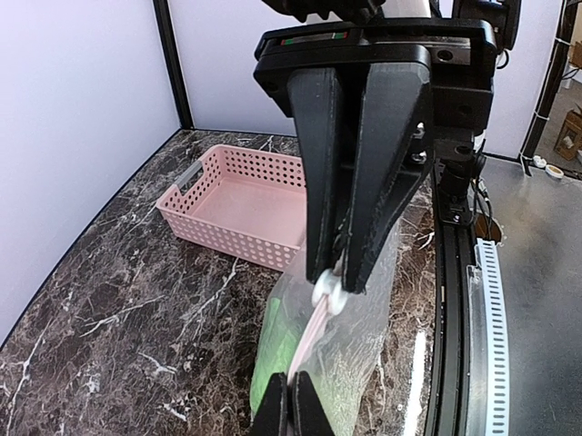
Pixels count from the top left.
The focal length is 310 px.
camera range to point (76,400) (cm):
34.1
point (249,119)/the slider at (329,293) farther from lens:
point (249,119)
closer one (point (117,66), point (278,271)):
point (278,271)
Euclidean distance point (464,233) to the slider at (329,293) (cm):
53.0
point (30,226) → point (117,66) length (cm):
42.8
